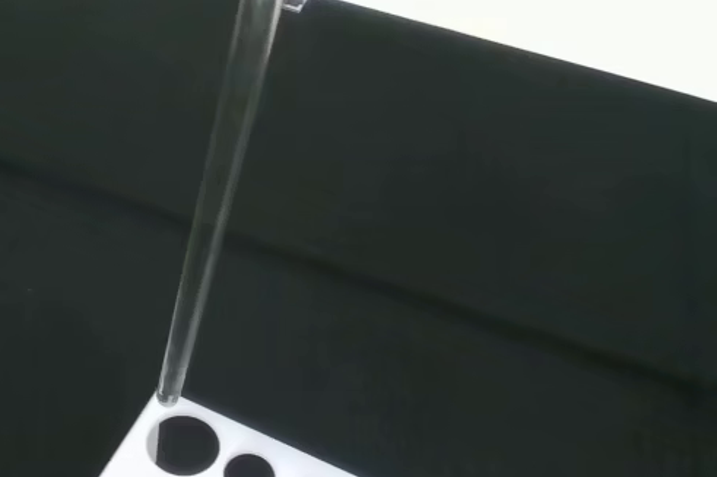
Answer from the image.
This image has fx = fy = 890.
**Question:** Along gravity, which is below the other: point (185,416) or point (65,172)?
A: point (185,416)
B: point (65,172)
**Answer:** B

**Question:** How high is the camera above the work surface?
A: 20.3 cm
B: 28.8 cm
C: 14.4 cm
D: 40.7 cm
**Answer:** D

